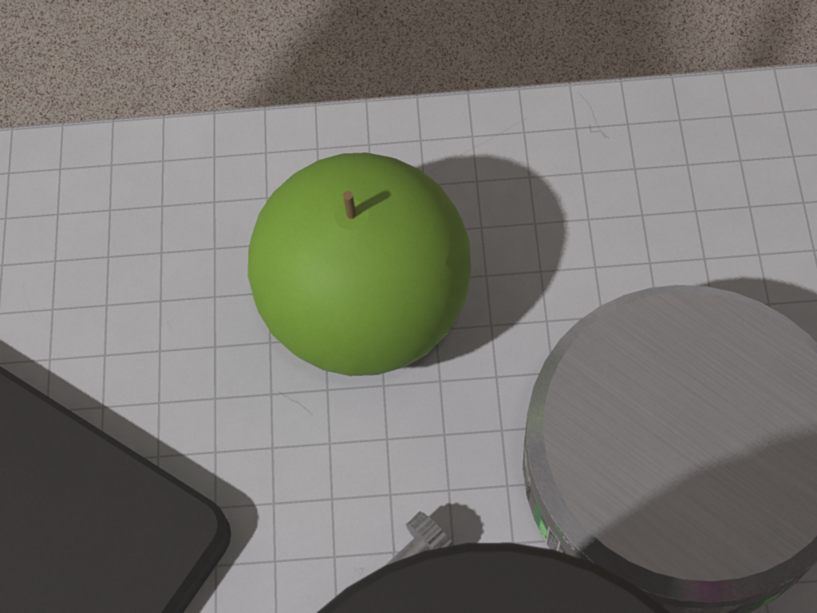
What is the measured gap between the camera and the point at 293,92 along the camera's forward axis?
1.555 metres

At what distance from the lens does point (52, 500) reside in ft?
1.169

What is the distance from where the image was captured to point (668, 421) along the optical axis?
0.334m

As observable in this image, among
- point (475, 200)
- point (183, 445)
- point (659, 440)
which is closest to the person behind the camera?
point (659, 440)

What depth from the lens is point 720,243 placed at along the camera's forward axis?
0.393 m

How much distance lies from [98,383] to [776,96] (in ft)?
0.742

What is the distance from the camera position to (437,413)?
14.75 inches

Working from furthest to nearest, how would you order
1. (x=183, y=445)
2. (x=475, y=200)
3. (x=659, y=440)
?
(x=475, y=200), (x=183, y=445), (x=659, y=440)

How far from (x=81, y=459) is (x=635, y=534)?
151 millimetres

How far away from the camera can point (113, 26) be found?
160.7cm

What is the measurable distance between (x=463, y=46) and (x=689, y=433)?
128.6 centimetres

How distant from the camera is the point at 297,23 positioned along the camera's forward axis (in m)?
1.597

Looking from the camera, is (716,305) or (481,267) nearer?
(716,305)

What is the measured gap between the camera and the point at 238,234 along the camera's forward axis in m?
0.402

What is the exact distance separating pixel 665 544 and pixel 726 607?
0.077 feet

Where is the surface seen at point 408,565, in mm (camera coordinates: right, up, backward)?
(0, -41, -209)

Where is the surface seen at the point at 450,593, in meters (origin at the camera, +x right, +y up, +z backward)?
(0.007, -0.045, -0.207)

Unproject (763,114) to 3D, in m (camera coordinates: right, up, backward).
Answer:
(0.111, 0.060, -0.411)

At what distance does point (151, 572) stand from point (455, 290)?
0.109 metres

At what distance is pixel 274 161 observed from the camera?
0.412m

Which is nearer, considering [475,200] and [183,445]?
[183,445]

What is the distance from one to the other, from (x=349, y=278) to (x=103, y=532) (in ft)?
0.316
